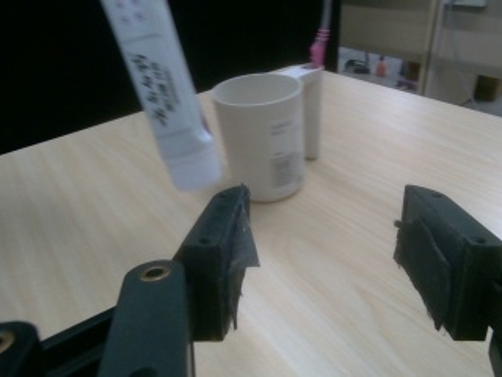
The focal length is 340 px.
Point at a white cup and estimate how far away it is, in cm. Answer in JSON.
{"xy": [261, 142], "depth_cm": 27.3}
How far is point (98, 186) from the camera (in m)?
0.351
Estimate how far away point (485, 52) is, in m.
1.449
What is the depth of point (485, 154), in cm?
36.3
